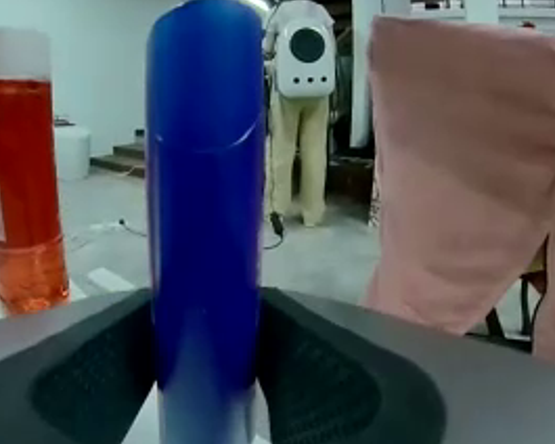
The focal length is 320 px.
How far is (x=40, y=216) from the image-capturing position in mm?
180

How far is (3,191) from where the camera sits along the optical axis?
15.5cm

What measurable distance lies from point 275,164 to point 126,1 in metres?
3.134

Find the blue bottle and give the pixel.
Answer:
(206, 233)

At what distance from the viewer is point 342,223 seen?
80.86 inches

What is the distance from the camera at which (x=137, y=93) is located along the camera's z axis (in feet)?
11.662

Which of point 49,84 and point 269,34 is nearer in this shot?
point 49,84

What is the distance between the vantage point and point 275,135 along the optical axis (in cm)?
179.1

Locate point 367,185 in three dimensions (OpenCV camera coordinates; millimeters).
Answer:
(678, -256, 2396)

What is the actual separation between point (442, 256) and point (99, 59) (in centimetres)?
380.5

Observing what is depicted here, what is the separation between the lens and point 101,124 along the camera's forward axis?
323.4cm

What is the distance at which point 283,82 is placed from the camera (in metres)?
1.465

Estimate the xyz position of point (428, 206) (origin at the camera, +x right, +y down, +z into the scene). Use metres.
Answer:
(0.255, -0.018, 0.535)

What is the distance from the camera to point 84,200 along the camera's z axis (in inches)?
83.78

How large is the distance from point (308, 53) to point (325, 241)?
3.259 feet

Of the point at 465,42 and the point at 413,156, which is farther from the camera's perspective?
the point at 413,156

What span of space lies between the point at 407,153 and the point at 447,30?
219 mm

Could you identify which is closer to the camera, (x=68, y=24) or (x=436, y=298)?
(x=436, y=298)
